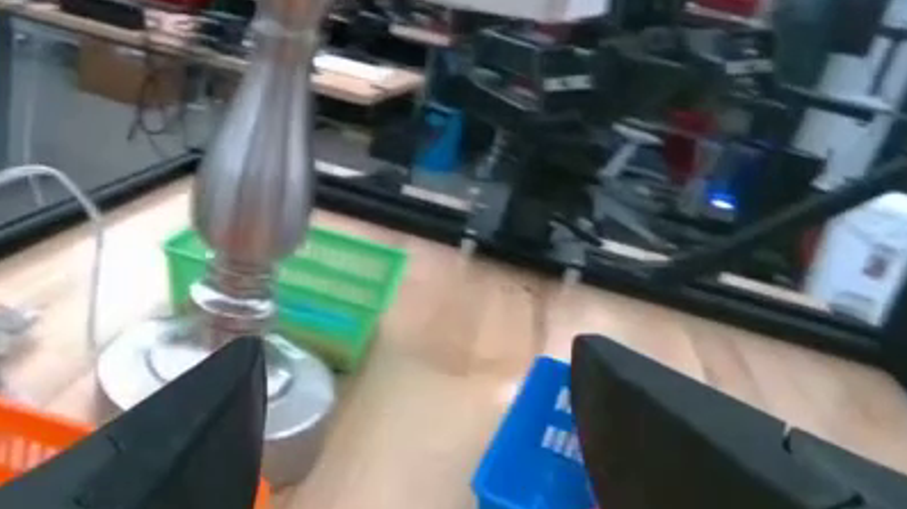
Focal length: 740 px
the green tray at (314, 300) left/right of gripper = left
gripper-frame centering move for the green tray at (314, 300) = left: 3.9 cm, down: 14.1 cm
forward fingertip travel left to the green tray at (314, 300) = 34.2 cm
